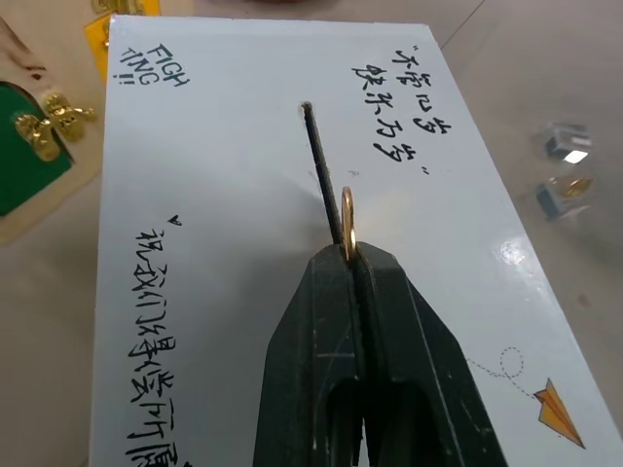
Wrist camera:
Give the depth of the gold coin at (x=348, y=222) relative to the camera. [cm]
10.3 centimetres
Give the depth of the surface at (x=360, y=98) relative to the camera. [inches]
5.2 inches
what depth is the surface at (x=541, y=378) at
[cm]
9.9 centimetres
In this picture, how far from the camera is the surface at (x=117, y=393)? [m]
0.083 metres
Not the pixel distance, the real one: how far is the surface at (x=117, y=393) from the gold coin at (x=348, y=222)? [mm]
67 millimetres
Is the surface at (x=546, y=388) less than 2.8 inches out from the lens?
No
